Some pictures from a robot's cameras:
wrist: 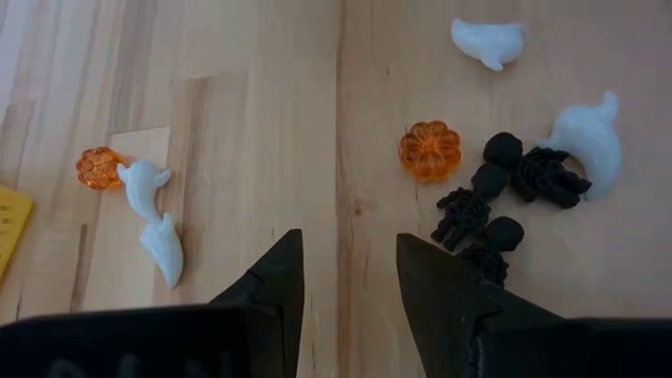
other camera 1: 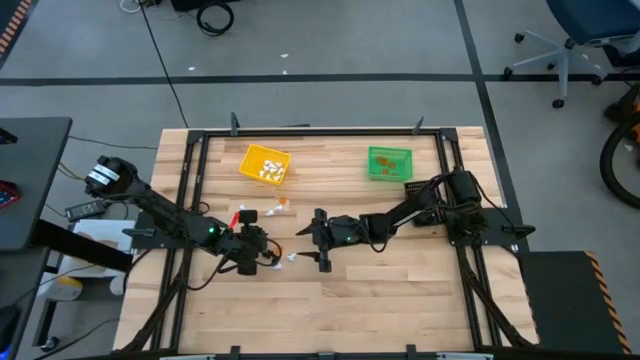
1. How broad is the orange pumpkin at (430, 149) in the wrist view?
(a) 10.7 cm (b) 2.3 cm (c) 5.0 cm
b
